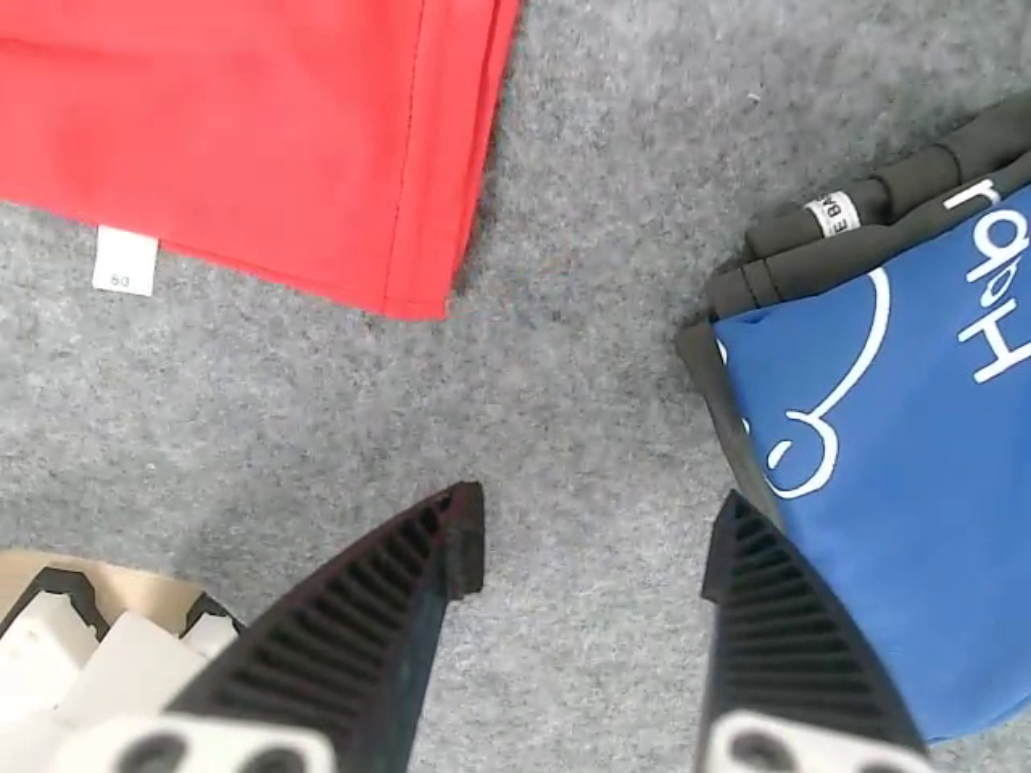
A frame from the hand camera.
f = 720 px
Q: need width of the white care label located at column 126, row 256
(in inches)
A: 0.6
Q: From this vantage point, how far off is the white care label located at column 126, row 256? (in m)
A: 0.211
